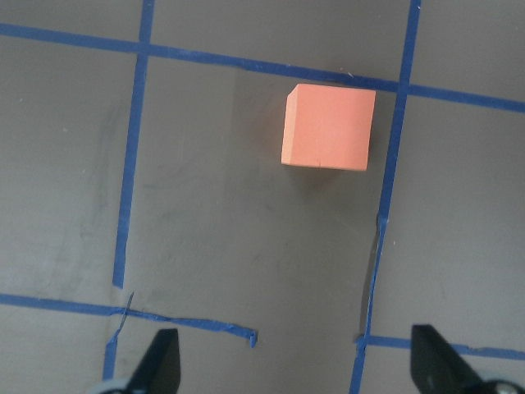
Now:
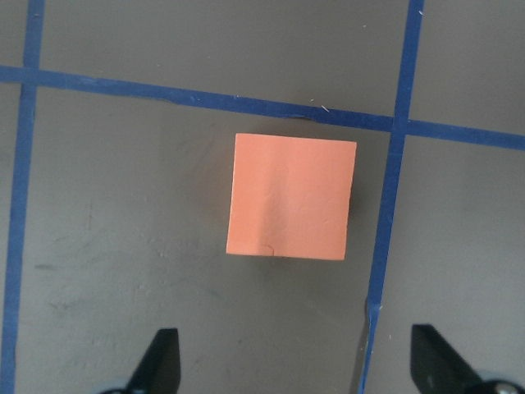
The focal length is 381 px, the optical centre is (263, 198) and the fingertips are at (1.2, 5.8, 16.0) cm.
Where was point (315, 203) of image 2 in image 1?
[348, 131]
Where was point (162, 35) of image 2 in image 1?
[237, 20]
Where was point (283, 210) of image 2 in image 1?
[327, 135]
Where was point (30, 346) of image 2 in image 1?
[137, 245]
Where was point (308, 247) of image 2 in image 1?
[342, 161]
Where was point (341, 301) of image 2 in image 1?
[359, 215]
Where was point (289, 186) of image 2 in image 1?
[331, 119]
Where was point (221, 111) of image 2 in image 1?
[276, 75]
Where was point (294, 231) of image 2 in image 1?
[334, 149]
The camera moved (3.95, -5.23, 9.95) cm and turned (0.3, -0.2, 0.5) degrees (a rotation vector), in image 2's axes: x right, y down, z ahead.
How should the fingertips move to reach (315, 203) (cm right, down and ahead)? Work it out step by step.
In image 1: (348, 131)
Lens distortion: small
Without the rotation = (348, 131) rotated by (-0.3, 0.2, -0.5) degrees = (349, 132)
Shift in y = 132 - 203 = -71 px
Pixels from centre = 132 - 198 = -66 px
Depth = (focal length * move down - pixels from centre * move ahead) / shift = (381 * (-5.23) - (-66) * 9.95) / (-71) = (-1992.63 - (-656.7)) / (-71) = -1335.93 / (-71) = 18.8 cm
Right of the camera = (x - centre x) * depth / focal length = (315 - 263) * 18.8 / 381 = 2.6 cm
Down from the camera = (y - centre y) * depth / focal length = (203 - 198) * 18.8 / 381 = 0.2 cm
Offset = (right, down, depth) - fingertips = (2.6, 0.2, 18.8) - (1.2, 5.8, 16.0) = (1.4, -5.6, 2.8) cm
Between the fingers? no
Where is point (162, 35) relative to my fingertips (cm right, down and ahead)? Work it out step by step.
In image 1: (237, 20)
Lens distortion: small
Without the rotation = (237, 20) rotated by (-0.3, 0.2, -0.5) degrees = (237, 23)
Shift in x = 237 - 162 = 75 px
Pixels from centre = 237 - 263 = -26 px
Depth = (focal length * move right - pixels from centre * move ahead) / shift = (381 * 3.95 - (-26) * 9.95) / 75 = (1504.95 - (-258.7)) / 75 = 1763.65 / 75 = 23.5 cm
Right of the camera = (x - centre x) * depth / focal length = (162 - 263) * 23.5 / 381 = -6.2 cm
Down from the camera = (y - centre y) * depth / focal length = (35 - 198) * 23.5 / 381 = -10.1 cm
Offset = (right, down, depth) - fingertips = (-6.2, -10.1, 23.5) - (1.2, 5.8, 16.0) = (-7.4, -15.9, 7.5) cm
Between the fingers? no
